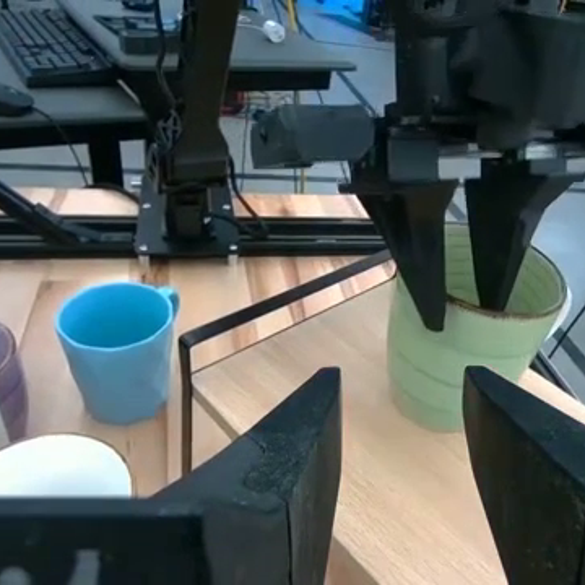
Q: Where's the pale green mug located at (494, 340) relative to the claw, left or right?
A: Right
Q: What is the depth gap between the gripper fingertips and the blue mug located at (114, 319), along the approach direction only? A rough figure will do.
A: 34 cm
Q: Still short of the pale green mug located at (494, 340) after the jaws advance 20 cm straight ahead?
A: No
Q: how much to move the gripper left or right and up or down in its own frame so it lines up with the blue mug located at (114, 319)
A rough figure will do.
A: Left by 23 cm; down by 13 cm
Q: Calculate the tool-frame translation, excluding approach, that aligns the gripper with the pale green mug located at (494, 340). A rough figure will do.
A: Right by 6 cm; down by 6 cm
